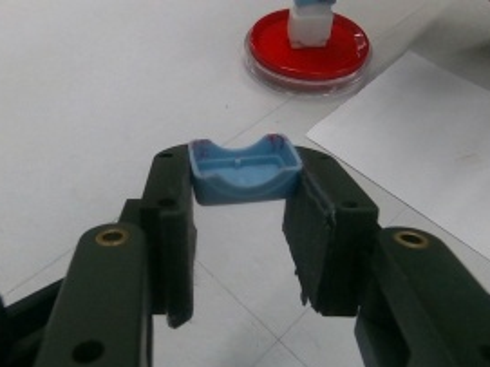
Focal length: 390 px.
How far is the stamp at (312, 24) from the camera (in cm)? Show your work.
Physical span ≈ 2.5 cm
Edges: (290, 24), (331, 24)
Span in the image = 331 - 290 = 41 px
Depth = focal length * physical span / span in the image = 390 * 2.5 / 41 = 23.8 cm
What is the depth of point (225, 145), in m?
0.219
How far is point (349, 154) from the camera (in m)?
0.212
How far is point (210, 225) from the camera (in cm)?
18.9
